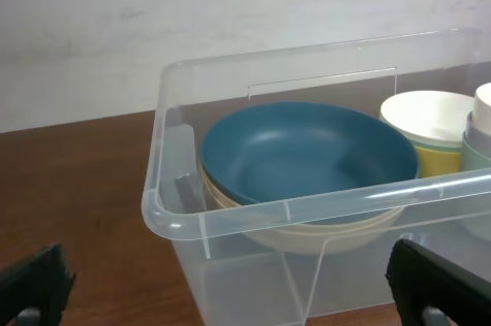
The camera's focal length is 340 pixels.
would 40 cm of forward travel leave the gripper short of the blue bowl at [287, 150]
no
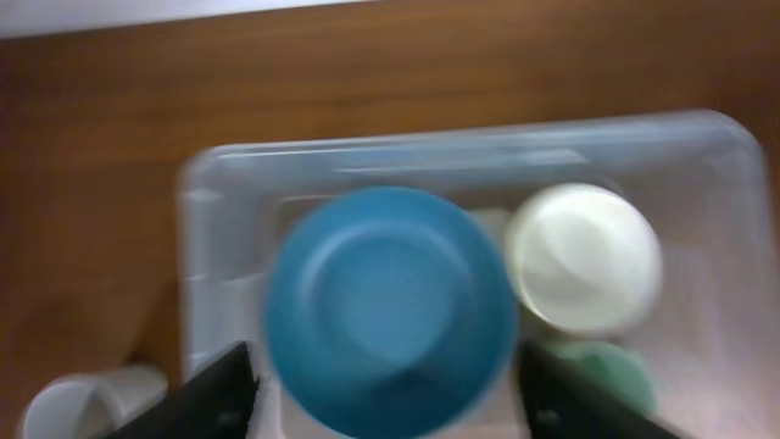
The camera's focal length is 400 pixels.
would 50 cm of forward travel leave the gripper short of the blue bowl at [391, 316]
no
